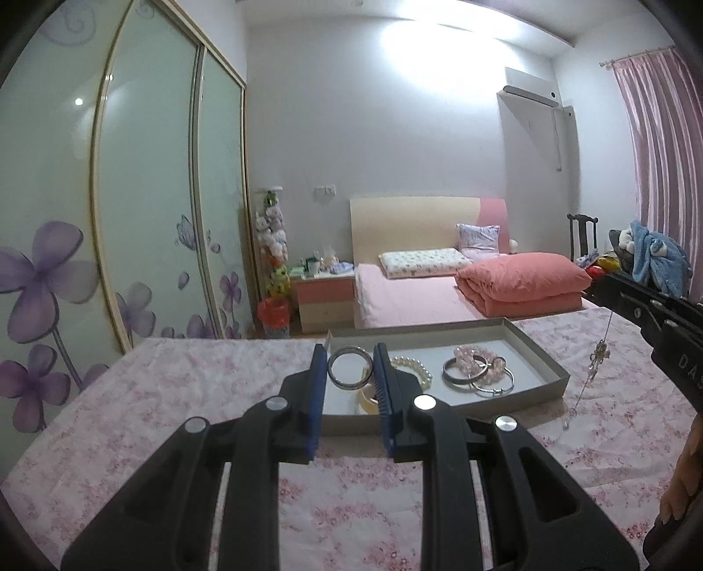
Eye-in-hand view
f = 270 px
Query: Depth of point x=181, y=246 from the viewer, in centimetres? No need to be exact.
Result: 122 cm.
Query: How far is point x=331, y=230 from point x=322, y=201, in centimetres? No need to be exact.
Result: 26 cm.
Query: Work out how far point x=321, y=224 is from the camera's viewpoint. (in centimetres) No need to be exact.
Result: 225 cm.
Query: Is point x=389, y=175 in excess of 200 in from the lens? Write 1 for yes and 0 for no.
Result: 0
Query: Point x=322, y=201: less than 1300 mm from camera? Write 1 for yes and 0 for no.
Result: 0
